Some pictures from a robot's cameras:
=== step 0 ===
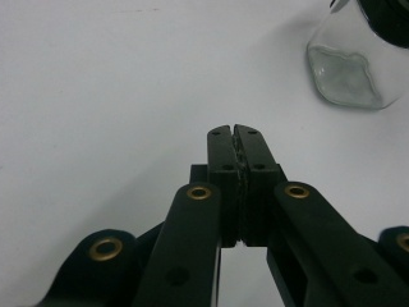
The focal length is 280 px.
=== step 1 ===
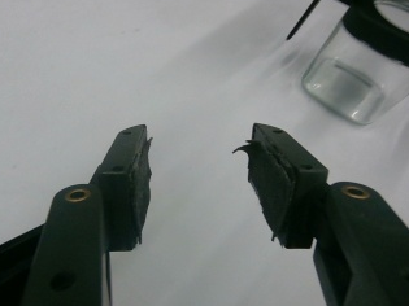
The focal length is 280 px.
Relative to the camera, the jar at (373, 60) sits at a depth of 0.21 m.
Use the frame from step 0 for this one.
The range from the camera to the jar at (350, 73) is 0.23 m.
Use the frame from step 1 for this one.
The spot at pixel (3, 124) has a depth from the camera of 0.20 m.
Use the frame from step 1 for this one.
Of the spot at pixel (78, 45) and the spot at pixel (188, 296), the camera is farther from the spot at pixel (78, 45).
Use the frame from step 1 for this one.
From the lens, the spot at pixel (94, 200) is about 0.07 m away.
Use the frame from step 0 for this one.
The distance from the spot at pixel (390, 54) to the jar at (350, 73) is 0.04 m.
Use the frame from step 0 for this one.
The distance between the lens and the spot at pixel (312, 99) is 0.23 m.
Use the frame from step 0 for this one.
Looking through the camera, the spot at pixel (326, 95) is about 0.23 m away.
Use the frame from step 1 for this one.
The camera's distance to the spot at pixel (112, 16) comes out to 0.27 m.
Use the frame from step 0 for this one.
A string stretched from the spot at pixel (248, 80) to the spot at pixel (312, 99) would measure 0.06 m.
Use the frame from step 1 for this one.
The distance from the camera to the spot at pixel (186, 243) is 0.18 m.
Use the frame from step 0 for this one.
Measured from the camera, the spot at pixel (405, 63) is 0.19 m away.
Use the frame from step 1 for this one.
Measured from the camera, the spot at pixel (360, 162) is 0.24 m away.
